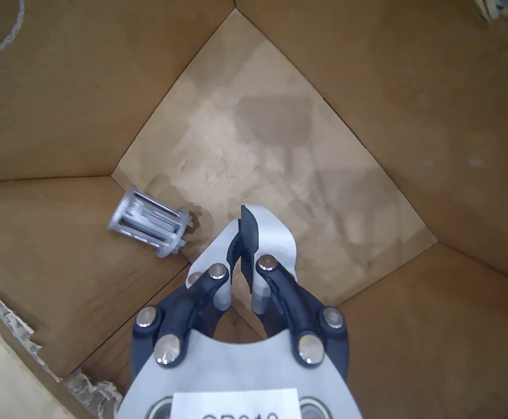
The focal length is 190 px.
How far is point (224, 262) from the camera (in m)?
0.093
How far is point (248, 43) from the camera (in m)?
0.177
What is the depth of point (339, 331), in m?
0.064
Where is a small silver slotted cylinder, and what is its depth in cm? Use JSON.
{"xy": [149, 222], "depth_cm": 16.9}
